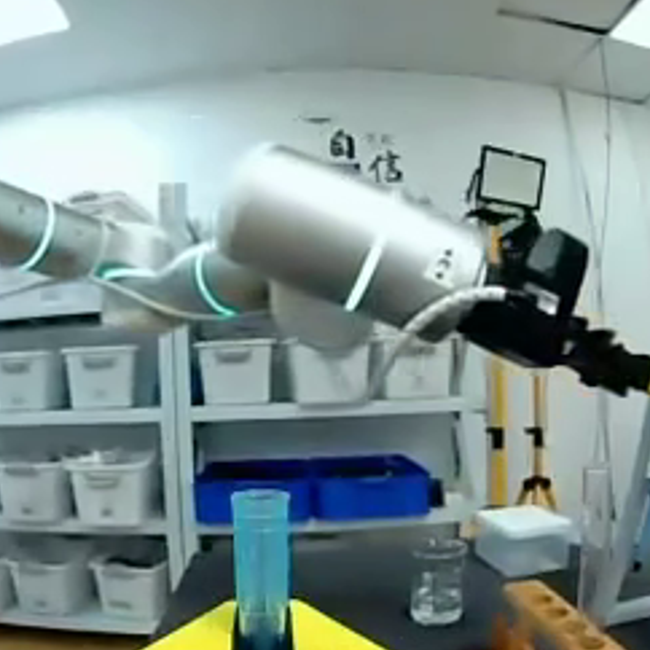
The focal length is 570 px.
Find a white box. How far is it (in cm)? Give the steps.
Position in the image: (235, 363)
Edges: (200, 372), (269, 372)
Size in the image = 269 - 200 = 69 px
True size: about 25.6 cm
Depth = focal length * true size / size in the image = 570 * 25.6 / 69 = 211.5 cm
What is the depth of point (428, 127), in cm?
252.2
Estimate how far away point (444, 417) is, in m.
2.537
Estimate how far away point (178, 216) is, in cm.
204.7
